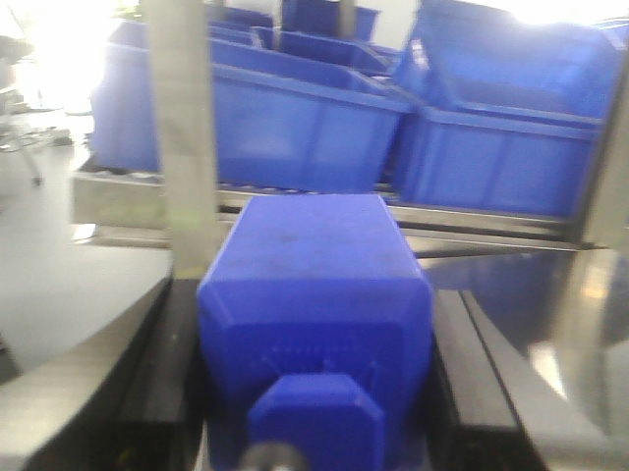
The picture puts the spot at (93,428) at a depth of 7.0 cm.
In camera coordinates, the spot at (330,452) has a depth of 7.8 cm.
In this image, the spot at (200,47) is behind the spot at (153,338) by roughly 44.6 cm.
The range from the camera to the spot at (602,215) is 75.8 cm.
Judging by eye, the spot at (495,376) is 8.5 cm from the camera.
The picture puts the spot at (351,454) at a depth of 7.9 cm.
